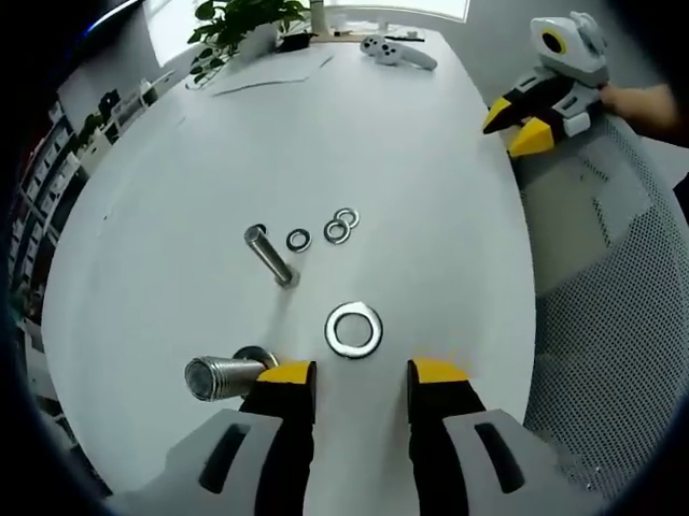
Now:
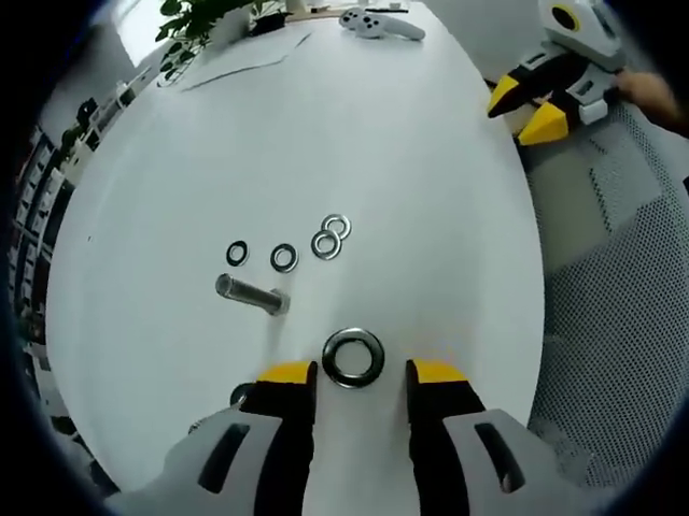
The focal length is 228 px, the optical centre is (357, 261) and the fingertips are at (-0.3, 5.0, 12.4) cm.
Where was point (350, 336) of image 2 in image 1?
[352, 311]
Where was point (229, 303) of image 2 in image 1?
[246, 268]
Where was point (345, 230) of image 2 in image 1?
[354, 221]
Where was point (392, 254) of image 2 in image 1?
[394, 244]
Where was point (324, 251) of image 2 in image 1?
[335, 236]
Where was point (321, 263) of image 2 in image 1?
[331, 247]
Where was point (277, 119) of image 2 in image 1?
[299, 128]
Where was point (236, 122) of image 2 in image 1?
[260, 127]
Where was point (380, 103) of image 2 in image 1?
[392, 122]
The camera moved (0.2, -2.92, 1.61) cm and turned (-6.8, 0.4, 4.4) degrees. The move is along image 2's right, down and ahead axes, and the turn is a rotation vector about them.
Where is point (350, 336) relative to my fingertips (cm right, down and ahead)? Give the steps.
Same point in image 1: (352, 311)
Lens distortion: small
Without the rotation = (352, 311) rotated by (6.8, -0.4, -4.4) degrees = (353, 284)
Shift in y = 284 − 336 = -52 px
Pixels from centre = 284 − 261 = 23 px
Depth = (focal length × move down − pixels from centre × move ahead) / shift = (228 × (-2.92) − 23 × 1.61) / (-52) = (-665.76 − 37.03) / (-52) = -702.79 / (-52) = 13.5 cm
Right of the camera ≈ -0.4 cm
Down from the camera ≈ 4.6 cm
Offset = (right, down, depth) − fingertips = (-0.4, 4.6, 13.5) − (-0.3, 5.0, 12.4) = (-0.1, -0.4, 1.1) cm
Between the fingers? maybe
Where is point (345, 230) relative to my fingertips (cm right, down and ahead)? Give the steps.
Same point in image 1: (354, 221)
Lens distortion: small
Without the rotation = (354, 221) rotated by (6.8, -0.4, -4.4) degrees = (348, 193)
Shift in y = 193 − 230 = -37 px
Pixels from centre = 193 − 261 = -68 px
Depth = (focal length × move down − pixels from centre × move ahead) / shift = (228 × (-2.92) − (-68) × 1.61) / (-37) = (-665.76 − (-109.48)) / (-37) = -556.28 / (-37) = 15.0 cm
Right of the camera = (x − centre x) × depth / focal length = (345 − 357) × 15.0 / 228 = -0.8 cm
Down from the camera = (y − centre y) × depth / focal length = (230 − 261) × 15.0 / 228 = -2.0 cm
Offset = (right, down, depth) − fingertips = (-0.8, -2.0, 15.0) − (-0.3, 5.0, 12.4) = (-0.5, -7.0, 2.6) cm
Between the fingers? no
